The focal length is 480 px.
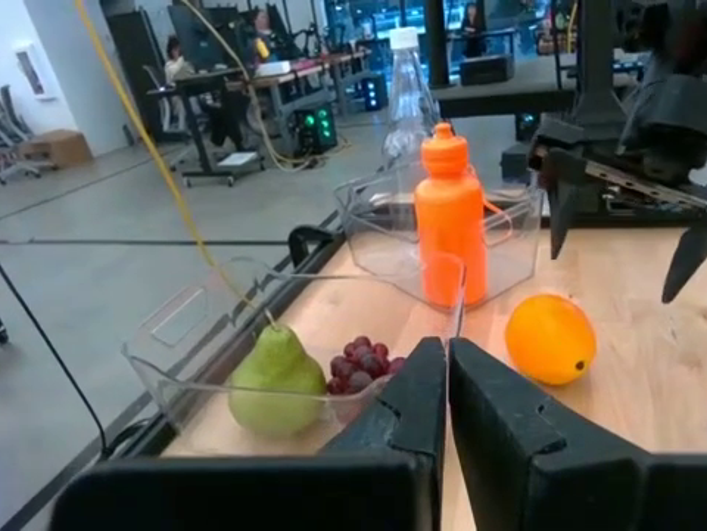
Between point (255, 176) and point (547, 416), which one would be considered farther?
point (255, 176)

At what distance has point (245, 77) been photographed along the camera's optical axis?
13.930ft

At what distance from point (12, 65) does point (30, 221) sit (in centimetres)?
234.8

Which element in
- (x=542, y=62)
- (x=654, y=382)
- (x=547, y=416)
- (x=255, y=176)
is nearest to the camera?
(x=547, y=416)

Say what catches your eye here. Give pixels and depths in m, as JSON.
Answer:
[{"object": "orange", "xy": [551, 338], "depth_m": 0.365}]

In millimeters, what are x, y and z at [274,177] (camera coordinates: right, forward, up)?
(-685, 4317, 774)

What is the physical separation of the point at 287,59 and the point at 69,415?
410.0 centimetres

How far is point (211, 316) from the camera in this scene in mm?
491

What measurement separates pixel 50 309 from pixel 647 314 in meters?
2.910

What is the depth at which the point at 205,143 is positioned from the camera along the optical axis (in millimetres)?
4903

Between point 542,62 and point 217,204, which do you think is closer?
point 542,62

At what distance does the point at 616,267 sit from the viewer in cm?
54.0

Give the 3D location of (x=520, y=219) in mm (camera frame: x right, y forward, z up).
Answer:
(188, 519, 52)

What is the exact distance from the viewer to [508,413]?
68 millimetres

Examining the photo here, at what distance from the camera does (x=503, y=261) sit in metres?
0.524

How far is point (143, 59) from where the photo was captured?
454.9 cm

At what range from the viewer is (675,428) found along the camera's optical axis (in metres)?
0.328

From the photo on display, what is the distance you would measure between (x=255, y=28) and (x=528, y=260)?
15.581 ft
